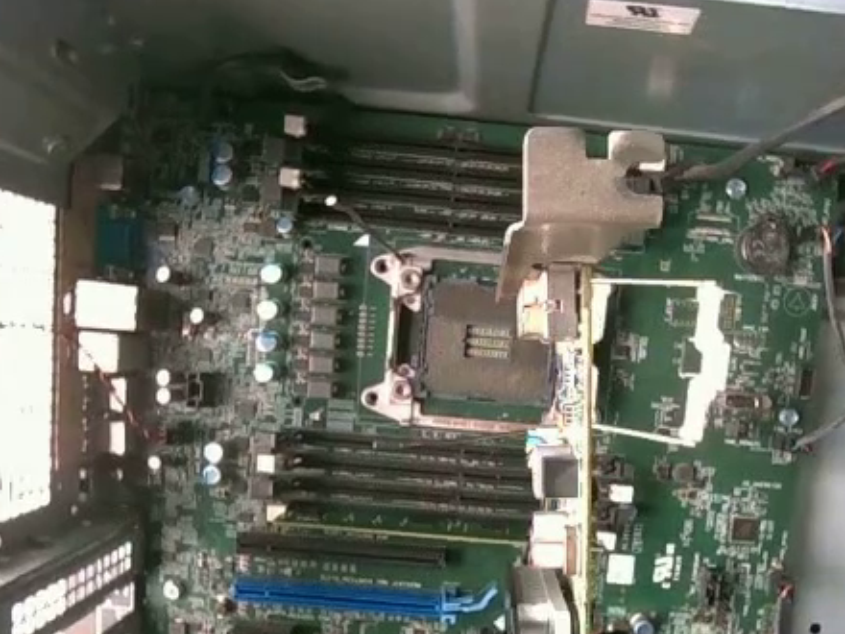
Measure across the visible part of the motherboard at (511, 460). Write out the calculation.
Real size ≈ 28.1 cm
Endpoints: (149, 439), (791, 477)
Size in the image = √((791 - 149)² + (477 - 439)²) = 643 px
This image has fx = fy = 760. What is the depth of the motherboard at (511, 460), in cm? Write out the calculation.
Distance = focal length × real size / size in the image = 760 × 28.1 / 643 = 33.2 cm
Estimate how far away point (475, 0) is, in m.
0.209
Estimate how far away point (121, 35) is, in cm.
25.0
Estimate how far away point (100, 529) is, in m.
0.302
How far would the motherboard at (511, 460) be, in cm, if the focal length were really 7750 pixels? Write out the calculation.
Distance = focal length × real size / size in the image = 7750 × 28.1 / 643 = 338.7 cm
